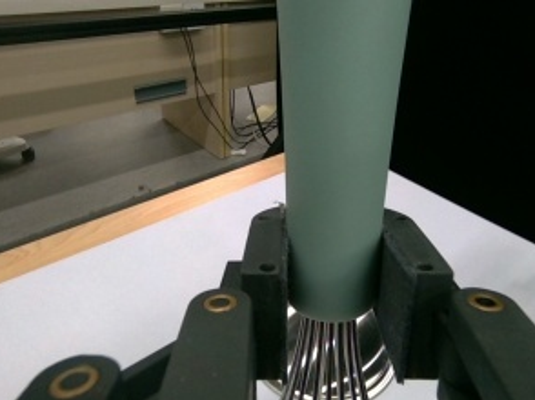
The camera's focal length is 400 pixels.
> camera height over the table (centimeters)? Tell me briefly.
The camera is at 30.9 cm.
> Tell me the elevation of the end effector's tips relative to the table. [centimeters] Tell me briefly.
I'd estimate 23.7 cm.
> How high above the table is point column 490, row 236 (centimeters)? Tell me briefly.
Its height is 0.0 cm.
